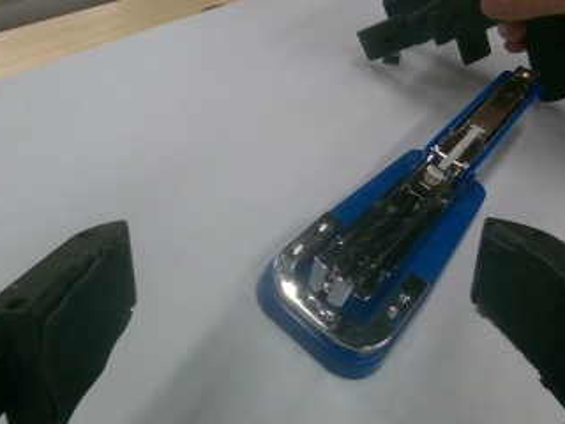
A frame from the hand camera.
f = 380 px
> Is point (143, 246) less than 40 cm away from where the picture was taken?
yes
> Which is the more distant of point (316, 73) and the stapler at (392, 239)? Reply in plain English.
I think point (316, 73).
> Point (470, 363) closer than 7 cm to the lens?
no
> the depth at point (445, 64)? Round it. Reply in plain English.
It's roughly 32 cm from the lens.
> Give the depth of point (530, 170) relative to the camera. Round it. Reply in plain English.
24 cm.
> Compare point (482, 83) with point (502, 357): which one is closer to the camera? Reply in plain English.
Point (502, 357), by the look of it.
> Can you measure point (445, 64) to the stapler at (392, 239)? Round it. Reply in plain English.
I get 23 cm.
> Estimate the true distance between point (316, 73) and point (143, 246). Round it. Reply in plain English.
Around 19 cm, point to point.
